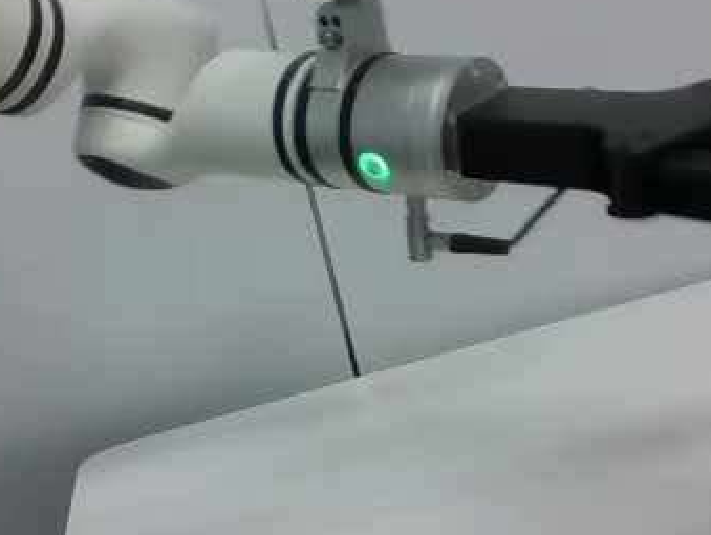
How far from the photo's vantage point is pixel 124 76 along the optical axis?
60.3 centimetres

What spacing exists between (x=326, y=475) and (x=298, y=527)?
6.3 cm

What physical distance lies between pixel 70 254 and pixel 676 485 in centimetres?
42.0

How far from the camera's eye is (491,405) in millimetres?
760

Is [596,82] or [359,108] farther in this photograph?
[596,82]

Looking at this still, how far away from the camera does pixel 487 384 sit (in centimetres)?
79.3

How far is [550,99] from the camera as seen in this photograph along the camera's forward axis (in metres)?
0.508

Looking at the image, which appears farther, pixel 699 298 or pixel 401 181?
pixel 699 298

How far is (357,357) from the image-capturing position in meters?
0.864

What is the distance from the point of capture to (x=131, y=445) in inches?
33.32

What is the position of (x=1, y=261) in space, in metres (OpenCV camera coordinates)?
(-0.231, -0.004, 0.822)

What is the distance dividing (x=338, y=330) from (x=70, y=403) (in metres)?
0.187

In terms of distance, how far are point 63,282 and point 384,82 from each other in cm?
37.1

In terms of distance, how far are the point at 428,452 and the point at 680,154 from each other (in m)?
0.297

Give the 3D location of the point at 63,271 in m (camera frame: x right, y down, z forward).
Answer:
(-0.191, 0.003, 0.829)

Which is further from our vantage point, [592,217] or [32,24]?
[592,217]

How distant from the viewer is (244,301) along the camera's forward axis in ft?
2.788

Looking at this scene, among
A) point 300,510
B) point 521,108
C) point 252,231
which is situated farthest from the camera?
point 252,231

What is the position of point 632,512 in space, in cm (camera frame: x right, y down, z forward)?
(12.6, 11.2, 58.6)

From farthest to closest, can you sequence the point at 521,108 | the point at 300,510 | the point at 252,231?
the point at 252,231
the point at 300,510
the point at 521,108

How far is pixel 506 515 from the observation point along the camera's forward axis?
614 mm

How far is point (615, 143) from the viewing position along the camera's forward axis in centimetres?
46.8

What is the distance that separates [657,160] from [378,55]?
0.139 meters
